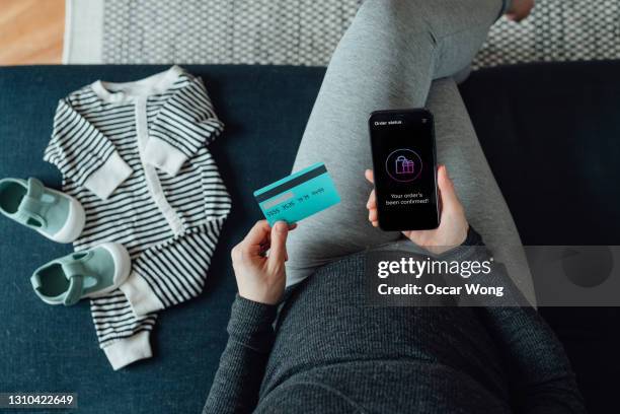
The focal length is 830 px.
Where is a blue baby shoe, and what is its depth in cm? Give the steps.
Pixel: (82, 274)
Edges: (34, 290), (130, 259)
Size in the image = √((130 - 34)² + (290 - 259)²) = 101 px
True size ≈ 13.1 cm
Distance from the camera = focal length · true size / size in the image = 830 · 13.1 / 101 = 107.7 cm
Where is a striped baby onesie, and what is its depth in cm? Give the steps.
Pixel: (143, 194)
Edges: (139, 80), (149, 356)
Size in the image = √((149 - 139)² + (356 - 80)²) = 276 px
True size ≈ 37.5 cm
Distance from the camera = focal length · true size / size in the image = 830 · 37.5 / 276 = 112.8 cm
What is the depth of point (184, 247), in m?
1.11
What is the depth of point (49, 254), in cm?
111.7
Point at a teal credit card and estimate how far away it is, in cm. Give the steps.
Pixel: (298, 195)
Edges: (260, 208), (332, 184)
Size in the image = √((332 - 260)² + (208 - 184)²) = 76 px
True size ≈ 8.5 cm
Distance from the camera = focal length · true size / size in the image = 830 · 8.5 / 76 = 92.8 cm
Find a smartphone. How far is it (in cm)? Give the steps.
Pixel: (404, 169)
Edges: (399, 110), (410, 229)
Size in the image = √((410 - 399)² + (229 - 110)²) = 120 px
True size ≈ 13.3 cm
Distance from the camera = focal length · true size / size in the image = 830 · 13.3 / 120 = 92.0 cm
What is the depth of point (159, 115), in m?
1.15
